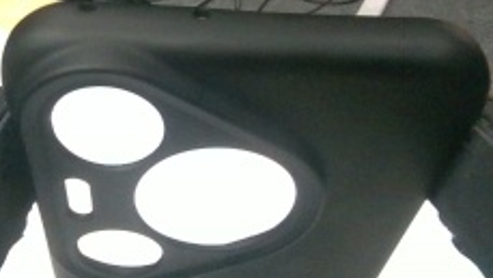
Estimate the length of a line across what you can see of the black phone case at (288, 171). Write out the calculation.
True size ~ 7.2 cm
Endpoints: (33, 171), (444, 171)
Size in pixels = 444 - 33 = 411 px
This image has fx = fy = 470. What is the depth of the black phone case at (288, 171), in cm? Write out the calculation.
Distance from the camera = focal length * true size / size in pixels = 470 * 7.2 / 411 = 8.2 cm
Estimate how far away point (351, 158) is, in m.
0.08
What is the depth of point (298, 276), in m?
0.10
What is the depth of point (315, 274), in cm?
9.5
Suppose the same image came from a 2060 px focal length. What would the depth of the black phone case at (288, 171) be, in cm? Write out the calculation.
Distance from the camera = focal length * true size / size in pixels = 2060 * 7.2 / 411 = 36.1 cm
